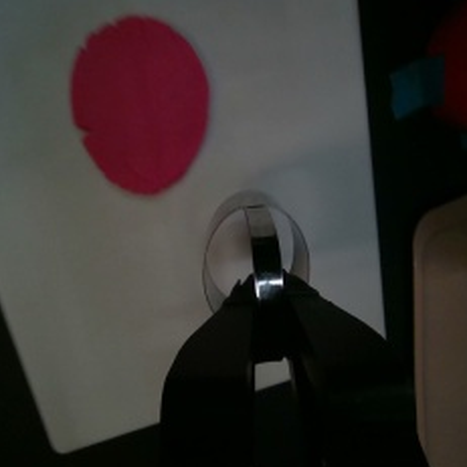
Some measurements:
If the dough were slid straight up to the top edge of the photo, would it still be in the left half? Yes.
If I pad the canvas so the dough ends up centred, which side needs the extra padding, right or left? Left.
